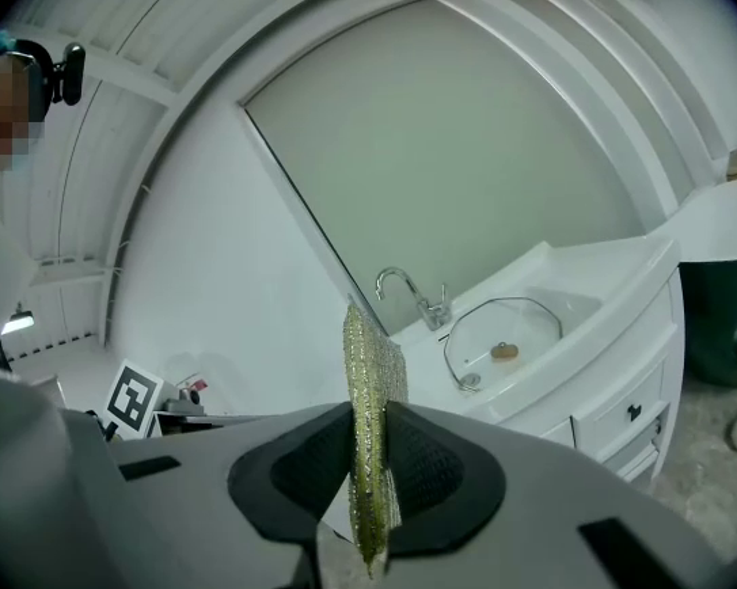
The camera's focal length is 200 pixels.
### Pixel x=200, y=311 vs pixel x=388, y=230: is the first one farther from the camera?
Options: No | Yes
Yes

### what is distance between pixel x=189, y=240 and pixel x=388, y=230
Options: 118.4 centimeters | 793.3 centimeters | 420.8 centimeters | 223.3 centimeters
118.4 centimeters

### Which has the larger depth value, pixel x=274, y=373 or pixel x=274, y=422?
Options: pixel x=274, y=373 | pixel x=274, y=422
pixel x=274, y=373

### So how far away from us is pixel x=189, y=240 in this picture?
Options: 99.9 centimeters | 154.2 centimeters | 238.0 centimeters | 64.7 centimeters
99.9 centimeters

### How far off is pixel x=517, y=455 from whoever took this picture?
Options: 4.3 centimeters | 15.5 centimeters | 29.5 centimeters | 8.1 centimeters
4.3 centimeters

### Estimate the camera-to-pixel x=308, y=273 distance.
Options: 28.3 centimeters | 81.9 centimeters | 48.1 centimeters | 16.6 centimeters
81.9 centimeters

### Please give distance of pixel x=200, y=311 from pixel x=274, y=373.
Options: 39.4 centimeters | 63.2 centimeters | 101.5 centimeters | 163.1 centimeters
63.2 centimeters

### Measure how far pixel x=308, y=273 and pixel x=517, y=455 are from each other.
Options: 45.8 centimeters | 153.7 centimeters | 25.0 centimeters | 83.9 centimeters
83.9 centimeters

